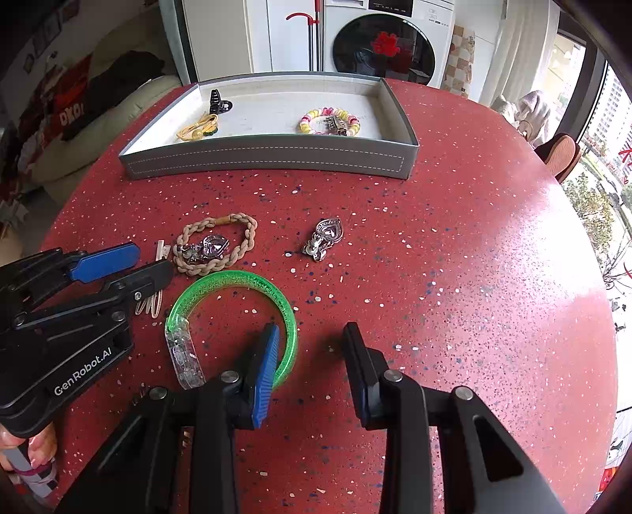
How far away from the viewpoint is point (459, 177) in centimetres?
20.0

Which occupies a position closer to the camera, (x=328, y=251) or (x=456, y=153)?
(x=328, y=251)

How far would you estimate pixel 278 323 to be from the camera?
5.30 inches

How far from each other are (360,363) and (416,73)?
2.453 metres

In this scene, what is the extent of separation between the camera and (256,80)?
279mm

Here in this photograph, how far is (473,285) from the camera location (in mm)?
143

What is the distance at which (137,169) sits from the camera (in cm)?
19.4

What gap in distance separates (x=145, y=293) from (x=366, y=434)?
14.5 cm

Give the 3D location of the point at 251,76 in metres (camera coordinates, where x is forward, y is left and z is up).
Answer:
(0.276, 0.088, 0.294)

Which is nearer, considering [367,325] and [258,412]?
[258,412]

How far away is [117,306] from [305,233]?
0.124m

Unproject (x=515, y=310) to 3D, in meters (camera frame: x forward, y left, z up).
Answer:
(0.132, -0.154, -0.030)

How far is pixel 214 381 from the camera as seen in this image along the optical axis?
0.234 ft

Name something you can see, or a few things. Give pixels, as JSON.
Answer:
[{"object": "green bangle", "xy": [233, 301]}, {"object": "clear clip", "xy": [184, 356]}]

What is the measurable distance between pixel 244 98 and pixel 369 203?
0.895 ft

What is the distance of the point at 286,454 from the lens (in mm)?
99

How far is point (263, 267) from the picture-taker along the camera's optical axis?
0.500 ft

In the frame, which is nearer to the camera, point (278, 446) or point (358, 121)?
point (278, 446)
